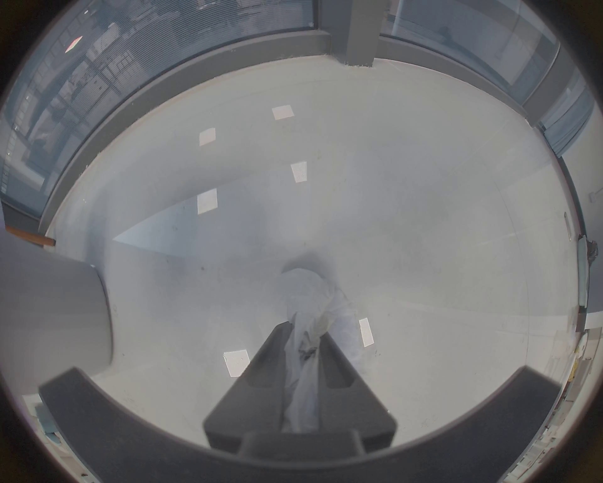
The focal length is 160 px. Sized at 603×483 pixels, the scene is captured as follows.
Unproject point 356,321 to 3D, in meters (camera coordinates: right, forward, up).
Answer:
(0.050, 0.133, -0.071)

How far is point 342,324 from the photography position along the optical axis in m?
0.132

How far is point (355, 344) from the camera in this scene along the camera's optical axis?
0.128m

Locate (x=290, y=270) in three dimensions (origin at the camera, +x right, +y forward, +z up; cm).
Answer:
(-0.8, 14.5, -2.5)

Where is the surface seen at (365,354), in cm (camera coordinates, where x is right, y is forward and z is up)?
(5.9, 12.5, -10.2)

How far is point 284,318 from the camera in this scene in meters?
0.135

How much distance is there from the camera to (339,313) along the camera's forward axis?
5.27 inches

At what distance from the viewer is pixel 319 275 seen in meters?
0.143

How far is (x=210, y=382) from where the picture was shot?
12.1cm

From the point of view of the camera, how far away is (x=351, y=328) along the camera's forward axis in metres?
0.132

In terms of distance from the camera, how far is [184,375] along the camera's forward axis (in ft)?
0.402

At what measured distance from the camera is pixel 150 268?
150 millimetres
